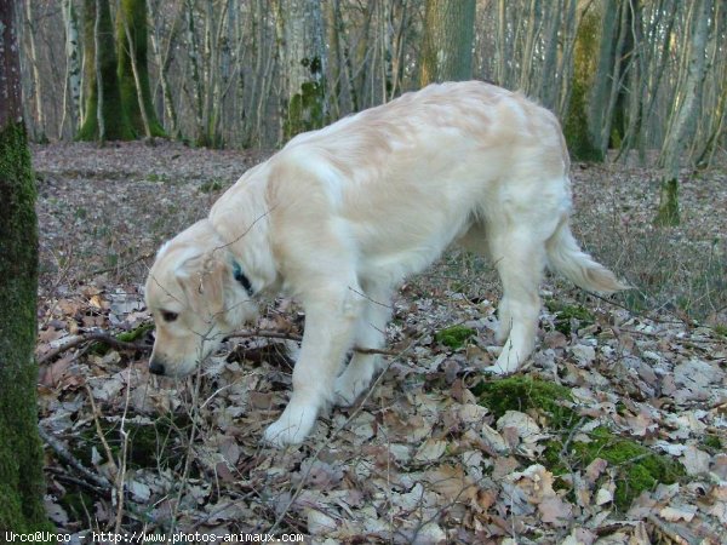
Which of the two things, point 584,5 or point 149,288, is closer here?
point 149,288

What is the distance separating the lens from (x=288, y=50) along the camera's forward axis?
38.5 ft

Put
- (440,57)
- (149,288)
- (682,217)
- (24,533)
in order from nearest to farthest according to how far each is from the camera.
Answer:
(24,533), (149,288), (440,57), (682,217)

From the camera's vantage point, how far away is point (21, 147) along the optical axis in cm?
245

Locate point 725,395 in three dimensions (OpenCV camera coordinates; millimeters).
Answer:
(2241, 762, 4598)

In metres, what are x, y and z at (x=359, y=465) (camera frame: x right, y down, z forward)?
(-0.02, 0.95, 3.63)

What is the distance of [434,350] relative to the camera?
16.8ft

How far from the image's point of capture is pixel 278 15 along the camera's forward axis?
15617mm

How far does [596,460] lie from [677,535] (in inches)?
22.1

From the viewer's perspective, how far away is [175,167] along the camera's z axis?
56.2 feet

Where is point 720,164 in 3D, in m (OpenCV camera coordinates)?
(9.15, -2.78, 19.03)

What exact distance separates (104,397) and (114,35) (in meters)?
21.8

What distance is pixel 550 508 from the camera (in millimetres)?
3350

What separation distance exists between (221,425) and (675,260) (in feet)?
17.6

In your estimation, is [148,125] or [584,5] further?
[148,125]

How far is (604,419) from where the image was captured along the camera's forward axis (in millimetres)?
4043

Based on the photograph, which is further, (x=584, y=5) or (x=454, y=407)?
(x=584, y=5)

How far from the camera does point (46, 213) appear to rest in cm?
1052

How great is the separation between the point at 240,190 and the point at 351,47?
23144mm

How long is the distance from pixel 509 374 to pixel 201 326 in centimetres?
191

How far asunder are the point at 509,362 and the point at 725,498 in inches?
63.4

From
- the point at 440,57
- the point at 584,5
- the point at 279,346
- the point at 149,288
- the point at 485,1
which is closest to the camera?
the point at 149,288

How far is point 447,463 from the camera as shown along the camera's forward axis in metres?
3.63
